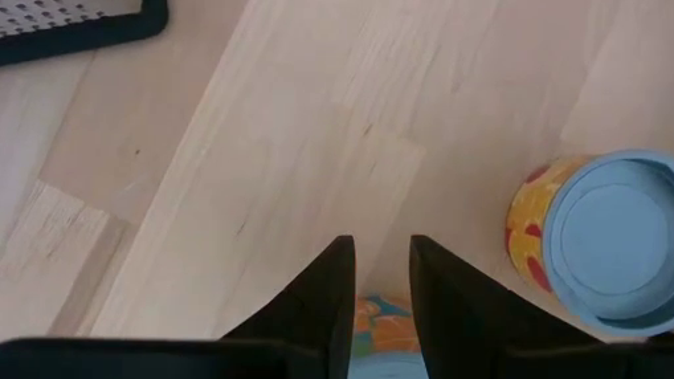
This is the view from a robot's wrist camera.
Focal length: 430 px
Suppose a caption reads 'the orange-sided can at <376, 320> appears on the right side of the yellow-labelled can at <621, 239>'. Is the caption in error?
Yes

Suppose the orange-sided can at <376, 320> leans over sideways onto the yellow-labelled can at <621, 239>. Which side of the orange-sided can at <376, 320> should be propped, left or right, camera's view?
Right

